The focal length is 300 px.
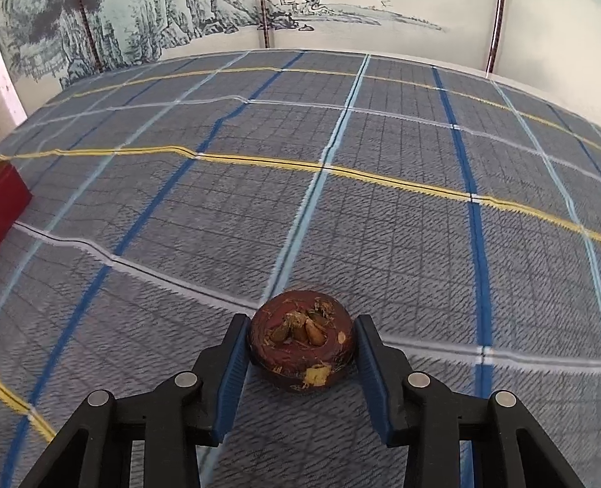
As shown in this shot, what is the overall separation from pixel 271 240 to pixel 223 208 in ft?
0.139

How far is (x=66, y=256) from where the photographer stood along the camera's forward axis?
166 mm

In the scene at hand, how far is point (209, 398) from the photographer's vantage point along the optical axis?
0.071 metres

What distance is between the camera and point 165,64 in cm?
47.9

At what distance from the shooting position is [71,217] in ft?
0.634

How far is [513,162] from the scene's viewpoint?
0.698 feet

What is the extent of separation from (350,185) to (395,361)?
0.431 ft

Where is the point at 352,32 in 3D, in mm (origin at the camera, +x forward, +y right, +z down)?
(512, 107, -440)

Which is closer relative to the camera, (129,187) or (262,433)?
(262,433)

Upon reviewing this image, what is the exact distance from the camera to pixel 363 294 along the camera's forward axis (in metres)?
0.142

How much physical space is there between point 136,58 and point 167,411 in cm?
85.7

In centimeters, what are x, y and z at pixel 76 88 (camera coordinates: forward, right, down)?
(52.2, -55.7, -38.8)

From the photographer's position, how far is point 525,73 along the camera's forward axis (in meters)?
0.443

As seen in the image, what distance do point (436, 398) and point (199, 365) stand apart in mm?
69

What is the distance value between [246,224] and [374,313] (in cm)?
8.9

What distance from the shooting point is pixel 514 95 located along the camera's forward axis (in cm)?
33.1

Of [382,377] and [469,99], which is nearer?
[382,377]

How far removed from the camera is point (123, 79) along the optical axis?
0.457 metres

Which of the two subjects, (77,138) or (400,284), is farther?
(77,138)

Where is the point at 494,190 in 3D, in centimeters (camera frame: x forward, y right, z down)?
(18.8, 14.4, -3.9)

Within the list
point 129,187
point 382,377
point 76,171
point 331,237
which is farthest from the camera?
point 76,171

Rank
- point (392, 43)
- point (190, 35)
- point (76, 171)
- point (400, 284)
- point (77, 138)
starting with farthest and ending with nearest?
point (190, 35), point (392, 43), point (77, 138), point (76, 171), point (400, 284)

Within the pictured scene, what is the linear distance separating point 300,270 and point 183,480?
0.118m
